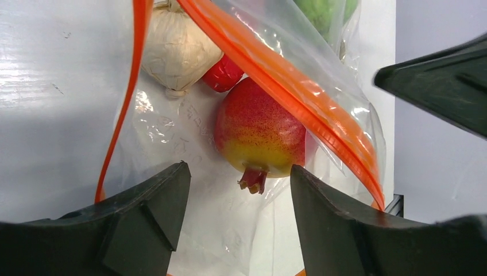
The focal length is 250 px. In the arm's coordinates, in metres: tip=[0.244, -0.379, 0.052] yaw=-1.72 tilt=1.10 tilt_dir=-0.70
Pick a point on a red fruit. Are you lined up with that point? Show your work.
Red fruit: at (259, 132)
Spot straight below the gripper: (198, 162)
Error right in the image ≈ 0.008 m
Error up in the image ≈ 0.021 m
Image right, in the arm's axes = (cos(yaw), sin(yaw)) = (cos(-1.72), sin(-1.72)) = (-0.149, -0.989)
Image up, in the arm's axes = (-sin(yaw), cos(yaw)) = (0.989, -0.149)
Move = error right × image right + error up × image up = 0.008 × (-0.149, -0.989) + 0.021 × (0.989, -0.149) = (0.020, -0.011) m
Goal = tip + move = (0.244, -0.379) + (0.020, -0.011) = (0.264, -0.390) m
Length of the move = √(0.020² + (-0.011)²) = 0.023 m
Lined up (within 0.02 m)? 0.023 ≥ 0.02, so no
